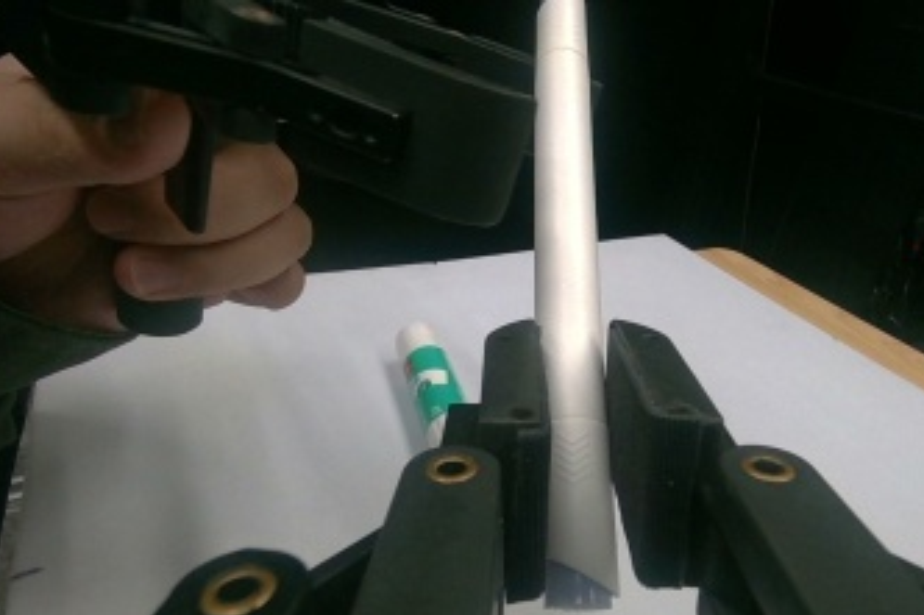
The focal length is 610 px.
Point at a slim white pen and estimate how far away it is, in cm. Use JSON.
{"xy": [583, 541], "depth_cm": 8.3}
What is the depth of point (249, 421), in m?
0.30
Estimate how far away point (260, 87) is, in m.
0.10
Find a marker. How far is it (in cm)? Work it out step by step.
Pixel: (429, 377)
Endpoints: (412, 388), (454, 374)
Size in pixels = √((454 - 412)² + (388 - 374)²) = 44 px
Actual size ≈ 2.3 cm
Depth = focal length · actual size / size in pixels = 610 · 2.3 / 44 = 31.9 cm
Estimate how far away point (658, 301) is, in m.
0.47
